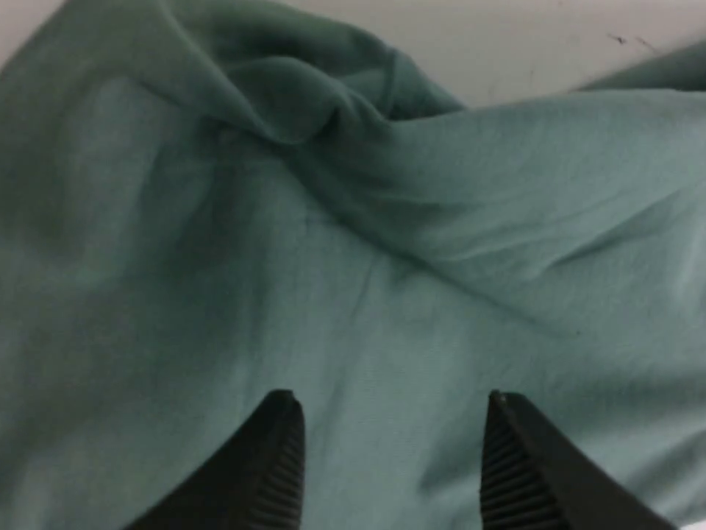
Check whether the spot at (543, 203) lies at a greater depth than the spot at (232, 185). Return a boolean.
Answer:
true
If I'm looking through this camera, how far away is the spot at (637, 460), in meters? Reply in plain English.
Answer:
The camera is separated from the spot at (637, 460) by 0.244 meters.
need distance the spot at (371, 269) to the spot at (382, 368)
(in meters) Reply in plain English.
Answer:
The spot at (371, 269) and the spot at (382, 368) sit about 0.030 meters from each other.
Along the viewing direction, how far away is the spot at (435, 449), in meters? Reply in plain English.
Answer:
The spot at (435, 449) lies at roughly 0.206 meters from the camera.
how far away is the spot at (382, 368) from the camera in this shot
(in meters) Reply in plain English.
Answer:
From the lens, the spot at (382, 368) is about 0.194 meters away.
